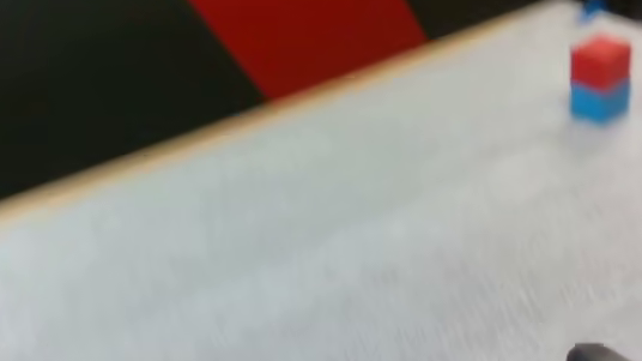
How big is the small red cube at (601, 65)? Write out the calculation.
Physical size ~ 5.2 cm
Opposite edges: (601, 35), (601, 89)
Size in the image = 89 - 35 = 54 px
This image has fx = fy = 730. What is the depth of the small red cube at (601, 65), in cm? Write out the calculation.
Depth = focal length * physical size / size in the image = 730 * 5.2 / 54 = 70.3 cm
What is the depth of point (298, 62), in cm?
121.0
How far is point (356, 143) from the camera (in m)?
0.777
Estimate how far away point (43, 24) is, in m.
1.012
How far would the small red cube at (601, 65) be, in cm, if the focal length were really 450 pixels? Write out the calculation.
Depth = focal length * physical size / size in the image = 450 * 5.2 / 54 = 43.3 cm
